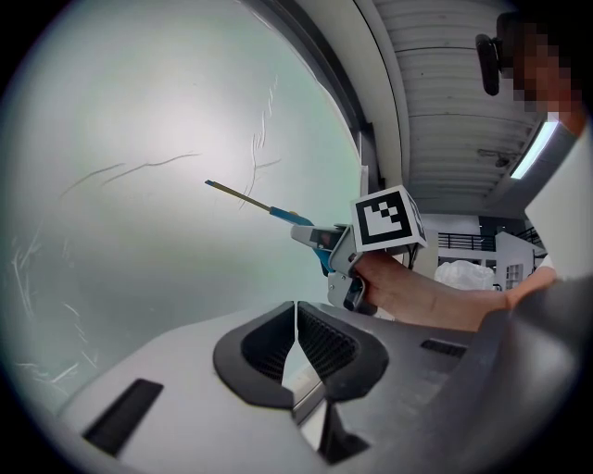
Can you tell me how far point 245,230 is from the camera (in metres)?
0.246

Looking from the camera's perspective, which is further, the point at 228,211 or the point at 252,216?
the point at 252,216

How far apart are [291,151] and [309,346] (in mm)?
389

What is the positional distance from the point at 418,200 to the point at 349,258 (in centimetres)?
351.9

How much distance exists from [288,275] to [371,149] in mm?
1295

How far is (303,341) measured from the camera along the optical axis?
94 mm

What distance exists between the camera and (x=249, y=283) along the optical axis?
257 millimetres

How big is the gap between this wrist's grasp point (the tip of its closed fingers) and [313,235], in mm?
115

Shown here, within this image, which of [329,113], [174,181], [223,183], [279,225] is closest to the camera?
[174,181]

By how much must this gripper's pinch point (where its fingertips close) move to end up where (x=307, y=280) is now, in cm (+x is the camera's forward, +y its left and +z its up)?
(30.9, -3.2, -8.8)

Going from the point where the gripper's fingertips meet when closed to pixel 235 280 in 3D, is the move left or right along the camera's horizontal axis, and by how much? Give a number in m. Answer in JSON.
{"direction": "left", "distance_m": 0.112}

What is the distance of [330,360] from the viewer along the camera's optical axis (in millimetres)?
67

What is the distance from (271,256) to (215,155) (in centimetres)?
22.1

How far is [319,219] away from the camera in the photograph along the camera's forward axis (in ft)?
1.500

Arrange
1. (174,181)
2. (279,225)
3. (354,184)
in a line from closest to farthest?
(174,181), (279,225), (354,184)

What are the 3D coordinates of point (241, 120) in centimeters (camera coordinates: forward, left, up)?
(21.5, 10.2, 22.1)

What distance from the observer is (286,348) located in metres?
0.090

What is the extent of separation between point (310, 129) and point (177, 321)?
59.1cm

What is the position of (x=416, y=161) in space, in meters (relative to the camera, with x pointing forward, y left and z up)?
(1.531, -1.803, 1.093)

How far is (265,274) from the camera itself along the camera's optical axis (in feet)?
0.946

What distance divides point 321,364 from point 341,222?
600mm

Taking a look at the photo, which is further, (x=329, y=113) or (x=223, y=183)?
(x=329, y=113)

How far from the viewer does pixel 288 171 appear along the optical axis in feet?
1.080

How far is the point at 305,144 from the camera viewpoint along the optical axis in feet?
1.243

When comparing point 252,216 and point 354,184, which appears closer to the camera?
point 252,216

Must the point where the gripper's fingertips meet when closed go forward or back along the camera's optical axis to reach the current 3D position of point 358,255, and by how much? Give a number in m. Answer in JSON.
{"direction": "forward", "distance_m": 0.036}

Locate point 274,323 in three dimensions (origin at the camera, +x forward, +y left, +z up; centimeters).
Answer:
(7.9, 1.2, -5.6)
